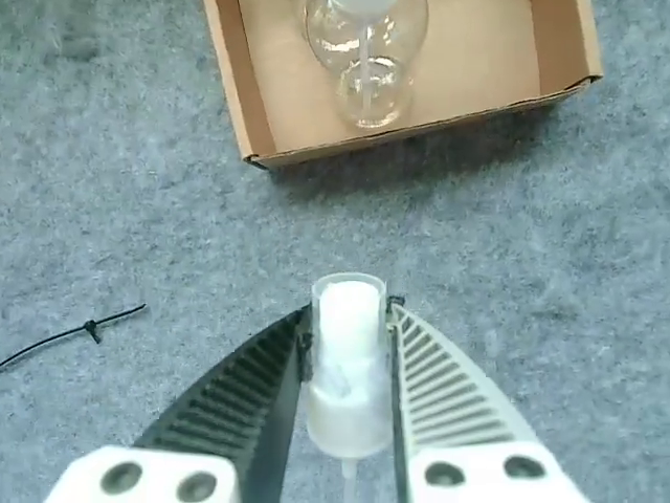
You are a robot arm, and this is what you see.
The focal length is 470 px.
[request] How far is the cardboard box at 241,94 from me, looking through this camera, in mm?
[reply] Roughly 209 millimeters.
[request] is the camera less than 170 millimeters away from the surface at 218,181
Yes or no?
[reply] no
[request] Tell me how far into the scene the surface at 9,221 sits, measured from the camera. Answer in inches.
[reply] Roughly 10.5 inches from the viewpoint.
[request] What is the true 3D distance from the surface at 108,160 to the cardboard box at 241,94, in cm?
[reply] Approximately 9.7 centimeters.
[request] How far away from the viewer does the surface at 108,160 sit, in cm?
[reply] Looks like 25.7 centimeters.
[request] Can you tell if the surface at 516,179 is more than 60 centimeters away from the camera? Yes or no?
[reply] no
